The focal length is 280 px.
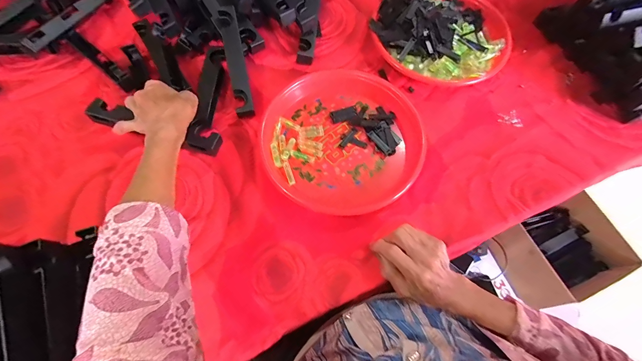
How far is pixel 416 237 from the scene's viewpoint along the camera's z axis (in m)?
0.366

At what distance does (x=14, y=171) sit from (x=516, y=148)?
80.2 centimetres

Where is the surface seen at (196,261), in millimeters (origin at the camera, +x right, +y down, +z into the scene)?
(-175, 115, 394)

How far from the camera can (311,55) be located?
50.5 cm

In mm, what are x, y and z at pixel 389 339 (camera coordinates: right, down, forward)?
(82, 190, 334)

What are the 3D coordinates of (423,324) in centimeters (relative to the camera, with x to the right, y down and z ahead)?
(12.7, 17.9, 34.6)

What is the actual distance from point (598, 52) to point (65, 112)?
95.4cm

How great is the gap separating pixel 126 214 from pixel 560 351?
1.664 feet

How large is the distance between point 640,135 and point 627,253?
50.5cm

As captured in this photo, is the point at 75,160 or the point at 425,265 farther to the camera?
the point at 75,160

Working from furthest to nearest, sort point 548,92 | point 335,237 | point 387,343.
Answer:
1. point 548,92
2. point 335,237
3. point 387,343

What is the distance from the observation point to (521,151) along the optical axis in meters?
0.459

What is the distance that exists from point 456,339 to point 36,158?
2.188ft

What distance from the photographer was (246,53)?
518 mm

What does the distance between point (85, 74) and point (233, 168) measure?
1.176ft

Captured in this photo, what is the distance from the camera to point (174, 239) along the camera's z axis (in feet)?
0.894

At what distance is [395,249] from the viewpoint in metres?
0.355

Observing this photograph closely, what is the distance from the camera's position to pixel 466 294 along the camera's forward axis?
0.376m

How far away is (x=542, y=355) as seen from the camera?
0.348 m

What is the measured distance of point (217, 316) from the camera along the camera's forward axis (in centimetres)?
37.0

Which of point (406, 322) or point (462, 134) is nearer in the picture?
point (406, 322)

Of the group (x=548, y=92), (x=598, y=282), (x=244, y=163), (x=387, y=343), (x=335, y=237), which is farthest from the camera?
(x=598, y=282)

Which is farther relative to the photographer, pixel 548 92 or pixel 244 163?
pixel 548 92
